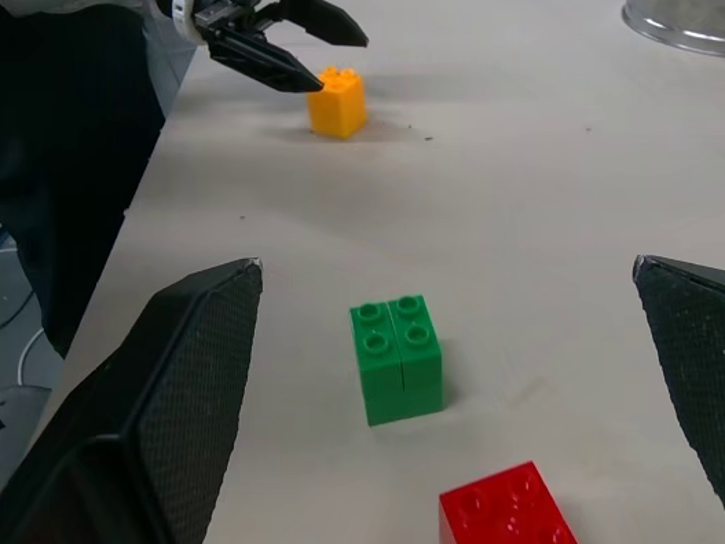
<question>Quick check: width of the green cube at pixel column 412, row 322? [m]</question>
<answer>~0.014 metres</answer>
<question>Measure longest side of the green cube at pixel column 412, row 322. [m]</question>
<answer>~0.033 metres</answer>
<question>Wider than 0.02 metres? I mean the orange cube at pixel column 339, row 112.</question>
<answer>Yes</answer>
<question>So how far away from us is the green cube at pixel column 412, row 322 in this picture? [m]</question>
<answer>~0.202 metres</answer>
